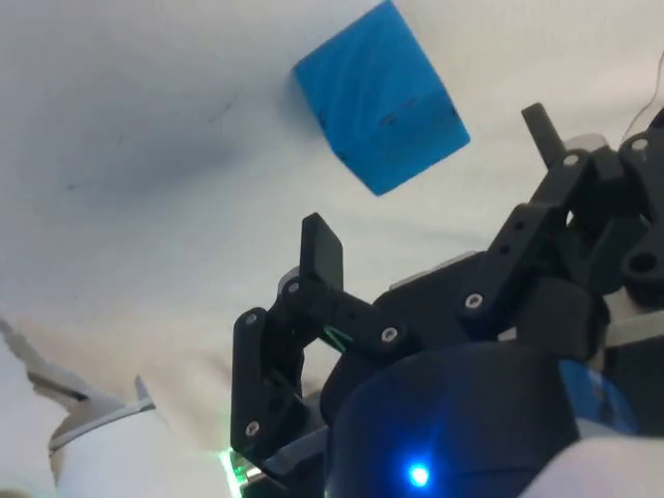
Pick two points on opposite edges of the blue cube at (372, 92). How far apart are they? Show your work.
Real size: about 6.8 cm
Endpoints: (336, 33), (421, 171)
Apparent size = sqrt((421 - 336)^2 + (171 - 33)^2) = 162 px
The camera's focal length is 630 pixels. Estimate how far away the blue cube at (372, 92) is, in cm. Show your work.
Distance = focal length * real size / apparent size = 630 * 6.8 / 162 = 26.4 cm
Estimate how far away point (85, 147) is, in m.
0.262
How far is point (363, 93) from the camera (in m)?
0.249
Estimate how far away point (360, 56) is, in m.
0.253
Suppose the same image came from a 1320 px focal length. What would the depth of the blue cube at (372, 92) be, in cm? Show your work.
Distance = focal length * real size / apparent size = 1320 * 6.8 / 162 = 55.4 cm
